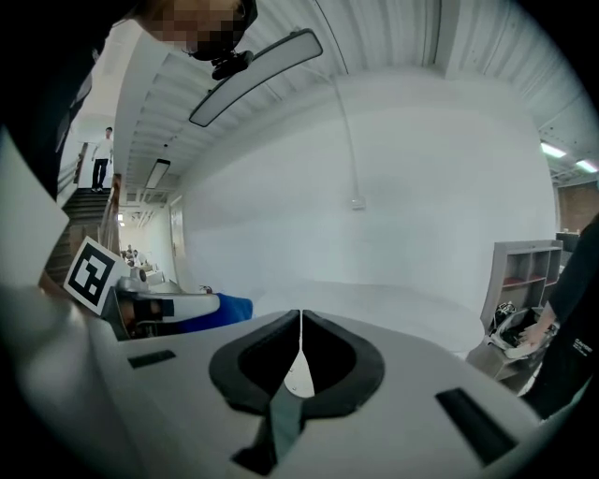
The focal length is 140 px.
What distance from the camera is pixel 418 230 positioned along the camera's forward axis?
746 mm

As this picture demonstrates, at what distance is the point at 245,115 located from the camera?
51.47 inches

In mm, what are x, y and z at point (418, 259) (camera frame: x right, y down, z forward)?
(770, 128, 755)

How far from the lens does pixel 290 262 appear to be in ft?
3.959

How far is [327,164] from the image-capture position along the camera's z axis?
99.1cm

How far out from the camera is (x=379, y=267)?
34.69 inches

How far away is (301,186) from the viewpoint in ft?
3.618

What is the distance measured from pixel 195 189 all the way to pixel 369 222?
8.554ft

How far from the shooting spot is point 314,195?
1.062 m

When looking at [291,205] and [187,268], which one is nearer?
[291,205]

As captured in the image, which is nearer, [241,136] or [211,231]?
[241,136]

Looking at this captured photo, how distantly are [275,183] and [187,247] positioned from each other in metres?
2.294

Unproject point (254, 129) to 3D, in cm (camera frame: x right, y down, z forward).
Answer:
(-51.7, -123.9, 130.6)

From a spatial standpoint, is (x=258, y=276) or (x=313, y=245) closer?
(x=313, y=245)

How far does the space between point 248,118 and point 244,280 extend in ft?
6.370

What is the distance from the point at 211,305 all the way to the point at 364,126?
1280mm

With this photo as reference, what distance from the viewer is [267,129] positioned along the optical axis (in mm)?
1224

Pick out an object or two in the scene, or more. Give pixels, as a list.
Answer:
- blue cloth [226,308]
